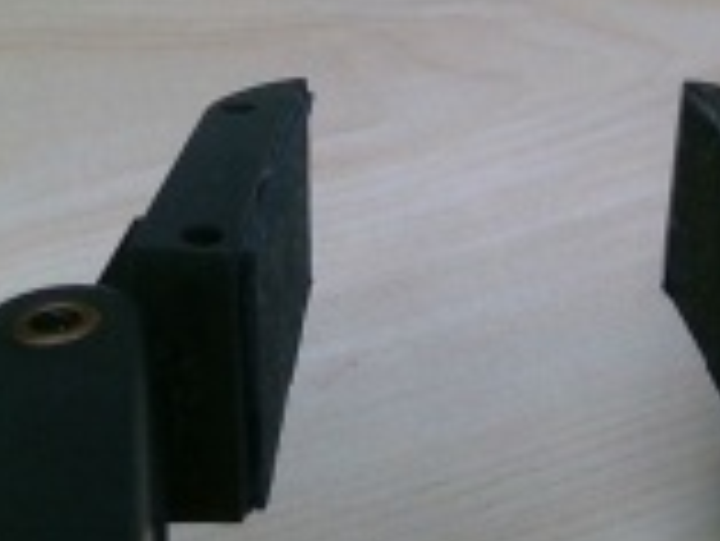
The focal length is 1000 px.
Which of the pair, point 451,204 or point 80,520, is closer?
point 80,520

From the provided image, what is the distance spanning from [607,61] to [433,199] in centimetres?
5.7

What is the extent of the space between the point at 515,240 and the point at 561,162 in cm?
2.2

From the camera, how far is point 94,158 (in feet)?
0.624

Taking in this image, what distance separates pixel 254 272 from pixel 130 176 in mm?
112

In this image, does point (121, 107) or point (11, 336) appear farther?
point (121, 107)

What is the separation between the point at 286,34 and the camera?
210 millimetres

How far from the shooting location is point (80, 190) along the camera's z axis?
18.7 centimetres

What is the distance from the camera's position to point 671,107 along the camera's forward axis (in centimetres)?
21.0

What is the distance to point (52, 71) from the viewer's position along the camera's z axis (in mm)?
199

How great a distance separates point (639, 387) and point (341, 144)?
73mm

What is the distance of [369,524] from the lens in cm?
16.2

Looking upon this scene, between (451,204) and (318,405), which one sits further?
(451,204)

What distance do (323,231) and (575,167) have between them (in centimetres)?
5.4

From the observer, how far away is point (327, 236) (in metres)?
0.186

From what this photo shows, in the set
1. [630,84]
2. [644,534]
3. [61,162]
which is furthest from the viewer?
[630,84]

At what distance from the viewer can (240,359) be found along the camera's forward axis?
8.4cm

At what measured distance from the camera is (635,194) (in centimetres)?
19.8

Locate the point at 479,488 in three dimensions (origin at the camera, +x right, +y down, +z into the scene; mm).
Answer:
(20, 35, 166)

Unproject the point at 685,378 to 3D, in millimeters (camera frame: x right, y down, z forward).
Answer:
(59, 19, 179)

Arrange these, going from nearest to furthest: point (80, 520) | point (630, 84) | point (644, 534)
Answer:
point (80, 520), point (644, 534), point (630, 84)

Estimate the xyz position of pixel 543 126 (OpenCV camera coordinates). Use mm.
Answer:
(39, -30, 204)

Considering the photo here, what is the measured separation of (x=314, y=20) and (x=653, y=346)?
98 mm
